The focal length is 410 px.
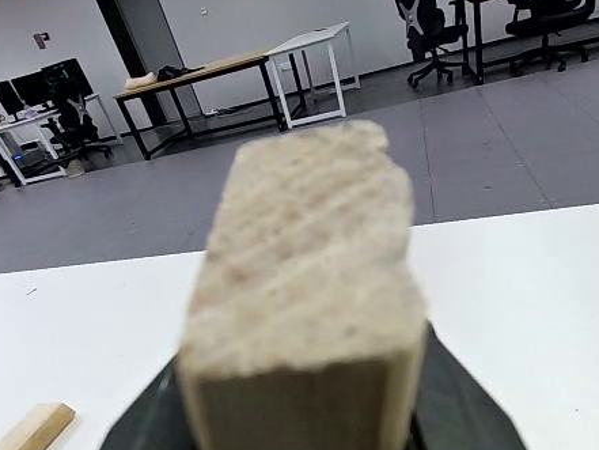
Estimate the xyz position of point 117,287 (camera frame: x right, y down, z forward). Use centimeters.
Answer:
(-22.0, 7.7, 51.4)

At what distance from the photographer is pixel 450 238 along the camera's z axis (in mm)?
382

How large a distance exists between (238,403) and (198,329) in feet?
0.04

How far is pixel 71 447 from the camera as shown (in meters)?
0.32

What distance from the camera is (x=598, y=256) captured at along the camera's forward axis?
1.017 ft

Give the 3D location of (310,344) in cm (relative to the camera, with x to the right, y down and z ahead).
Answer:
(0.1, 1.6, 5.4)

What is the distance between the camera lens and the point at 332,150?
0.269 ft

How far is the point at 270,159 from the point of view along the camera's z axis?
0.276 feet

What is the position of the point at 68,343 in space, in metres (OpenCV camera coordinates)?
(-0.246, 0.127, 0.452)

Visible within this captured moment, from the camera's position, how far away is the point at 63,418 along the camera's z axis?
0.34m

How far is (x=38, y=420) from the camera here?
33.4 cm

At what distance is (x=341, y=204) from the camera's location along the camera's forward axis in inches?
2.78

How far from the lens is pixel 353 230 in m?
0.07
